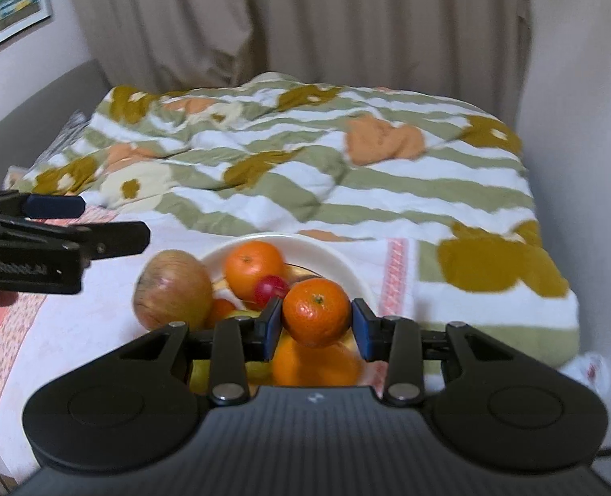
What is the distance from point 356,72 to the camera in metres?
1.126

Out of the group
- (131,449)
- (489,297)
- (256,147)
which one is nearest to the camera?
(131,449)

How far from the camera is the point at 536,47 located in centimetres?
60.0

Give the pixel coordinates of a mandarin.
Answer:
[316,313]

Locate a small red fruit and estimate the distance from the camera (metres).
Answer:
(269, 288), 0.227 metres

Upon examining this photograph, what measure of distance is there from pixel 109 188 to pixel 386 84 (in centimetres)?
114.1

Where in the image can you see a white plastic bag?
[589,368]

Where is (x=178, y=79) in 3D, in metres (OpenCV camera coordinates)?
(-0.639, -0.822, 1.215)

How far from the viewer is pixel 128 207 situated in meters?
0.736

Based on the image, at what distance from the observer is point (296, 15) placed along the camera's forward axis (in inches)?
37.77

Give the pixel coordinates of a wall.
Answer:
(585, 147)

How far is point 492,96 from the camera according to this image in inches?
38.60

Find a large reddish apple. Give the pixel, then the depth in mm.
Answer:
(173, 288), 204 mm

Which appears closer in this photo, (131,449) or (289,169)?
(131,449)

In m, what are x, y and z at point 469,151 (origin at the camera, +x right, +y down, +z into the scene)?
(0.438, -0.255, 0.687)

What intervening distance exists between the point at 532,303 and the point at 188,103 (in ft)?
3.928

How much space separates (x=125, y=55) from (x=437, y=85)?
5.264 feet

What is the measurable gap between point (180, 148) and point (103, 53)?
1087 millimetres

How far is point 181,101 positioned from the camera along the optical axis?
988 mm

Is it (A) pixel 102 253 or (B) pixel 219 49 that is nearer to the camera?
(A) pixel 102 253

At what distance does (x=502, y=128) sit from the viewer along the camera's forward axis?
759 mm

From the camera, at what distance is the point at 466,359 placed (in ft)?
0.217
